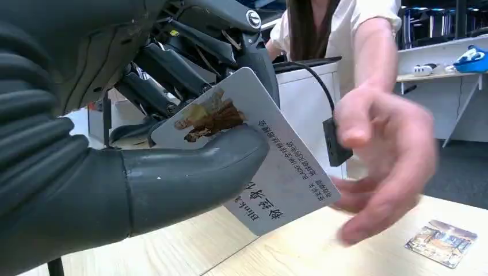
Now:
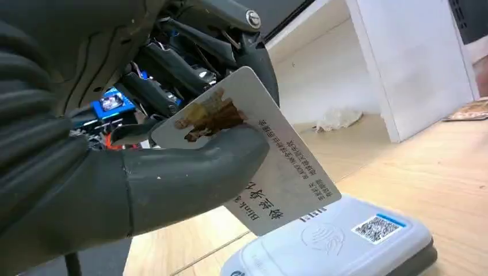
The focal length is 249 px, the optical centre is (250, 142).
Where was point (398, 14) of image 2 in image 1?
[292, 115]
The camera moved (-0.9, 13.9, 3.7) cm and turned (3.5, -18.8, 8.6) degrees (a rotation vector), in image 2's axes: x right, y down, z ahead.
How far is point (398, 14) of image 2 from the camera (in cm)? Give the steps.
Match in image 1: (292, 115)
Lens distortion: small
Without the rotation = (292, 115) rotated by (-3.5, 18.8, -8.6) degrees = (379, 115)
Shift in y = 115 - 14 = 101 px
Pixels from centre = 115 - 142 = -27 px
Depth = (focal length * move down - pixels from centre * move ahead) / shift = (249 * 13.9 - (-27) * 3.7) / 101 = (3461.1 - (-99.9)) / 101 = 3561 / 101 = 35.3 cm
